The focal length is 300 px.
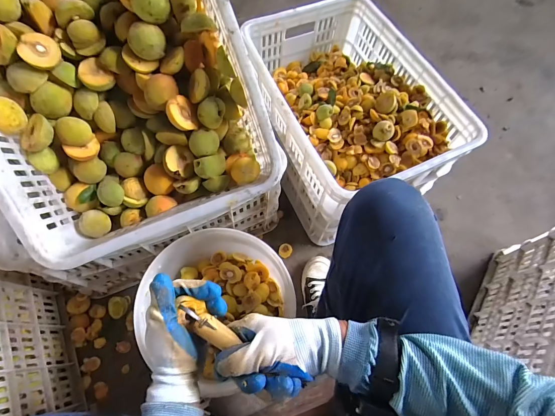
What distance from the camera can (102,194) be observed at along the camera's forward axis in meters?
0.48

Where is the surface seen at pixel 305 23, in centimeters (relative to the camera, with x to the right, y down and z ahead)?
(7.0, -47.9, 78.6)

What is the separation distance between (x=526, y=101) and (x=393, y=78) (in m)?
0.71

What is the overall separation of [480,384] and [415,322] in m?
0.08

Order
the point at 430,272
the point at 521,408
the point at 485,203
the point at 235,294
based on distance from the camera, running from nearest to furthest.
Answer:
the point at 521,408
the point at 430,272
the point at 235,294
the point at 485,203

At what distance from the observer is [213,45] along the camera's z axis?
0.44 meters

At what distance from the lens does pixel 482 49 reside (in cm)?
111.8

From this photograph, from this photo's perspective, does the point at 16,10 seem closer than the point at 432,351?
No

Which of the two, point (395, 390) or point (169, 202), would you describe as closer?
point (395, 390)

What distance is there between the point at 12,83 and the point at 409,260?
1.911ft

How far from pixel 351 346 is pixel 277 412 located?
415 mm

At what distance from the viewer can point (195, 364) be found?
337 millimetres

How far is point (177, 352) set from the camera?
31.8 centimetres

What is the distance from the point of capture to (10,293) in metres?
0.57

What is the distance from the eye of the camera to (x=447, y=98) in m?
0.65

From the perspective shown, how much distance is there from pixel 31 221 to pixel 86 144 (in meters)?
0.14

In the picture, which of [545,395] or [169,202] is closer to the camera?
[545,395]

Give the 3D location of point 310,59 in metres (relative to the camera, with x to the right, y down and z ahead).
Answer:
(0.094, -0.428, 0.872)

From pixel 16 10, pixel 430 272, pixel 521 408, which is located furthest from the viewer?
pixel 16 10

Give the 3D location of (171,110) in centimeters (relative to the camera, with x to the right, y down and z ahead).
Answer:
(-15.6, -14.3, 43.5)

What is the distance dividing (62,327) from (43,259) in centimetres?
40.0

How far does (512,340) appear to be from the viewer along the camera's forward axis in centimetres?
57.2

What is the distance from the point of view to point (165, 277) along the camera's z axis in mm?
342
